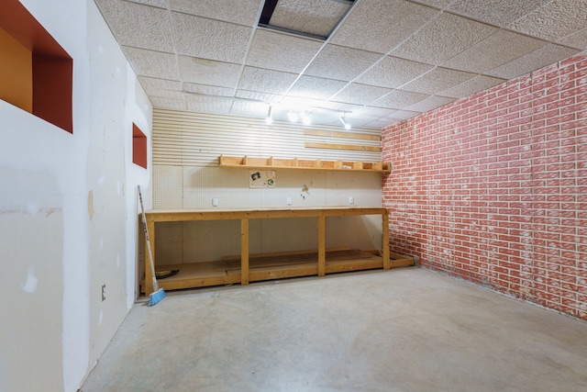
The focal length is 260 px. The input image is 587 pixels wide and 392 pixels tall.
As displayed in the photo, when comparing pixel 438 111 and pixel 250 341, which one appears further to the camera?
pixel 438 111

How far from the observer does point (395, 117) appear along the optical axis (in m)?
4.78

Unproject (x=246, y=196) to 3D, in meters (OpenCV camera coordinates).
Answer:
(-0.86, 0.00, 4.68)

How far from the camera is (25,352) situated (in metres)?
1.15

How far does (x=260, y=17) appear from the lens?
214cm

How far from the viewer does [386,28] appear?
223 cm

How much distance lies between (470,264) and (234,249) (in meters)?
3.71

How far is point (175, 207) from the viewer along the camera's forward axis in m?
4.29

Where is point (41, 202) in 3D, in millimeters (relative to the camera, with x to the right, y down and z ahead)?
(-1272, 32, 1296)

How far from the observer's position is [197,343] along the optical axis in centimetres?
218

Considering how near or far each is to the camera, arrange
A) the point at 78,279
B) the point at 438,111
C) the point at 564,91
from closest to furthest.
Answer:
the point at 78,279 → the point at 564,91 → the point at 438,111

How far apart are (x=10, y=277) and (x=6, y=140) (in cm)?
57

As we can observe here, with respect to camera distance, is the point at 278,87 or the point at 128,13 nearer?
the point at 128,13

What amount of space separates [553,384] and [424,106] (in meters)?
3.66

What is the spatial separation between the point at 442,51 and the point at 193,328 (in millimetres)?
3657

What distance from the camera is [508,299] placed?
3107 mm

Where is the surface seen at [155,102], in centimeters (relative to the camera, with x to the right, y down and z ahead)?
(-216, -146, 401)

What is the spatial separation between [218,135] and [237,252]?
2.11 metres

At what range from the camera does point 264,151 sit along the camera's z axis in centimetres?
482

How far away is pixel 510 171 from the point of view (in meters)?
3.20

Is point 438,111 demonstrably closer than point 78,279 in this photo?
No

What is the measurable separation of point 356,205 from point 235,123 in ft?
9.48

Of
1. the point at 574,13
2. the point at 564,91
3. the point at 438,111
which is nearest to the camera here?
the point at 574,13
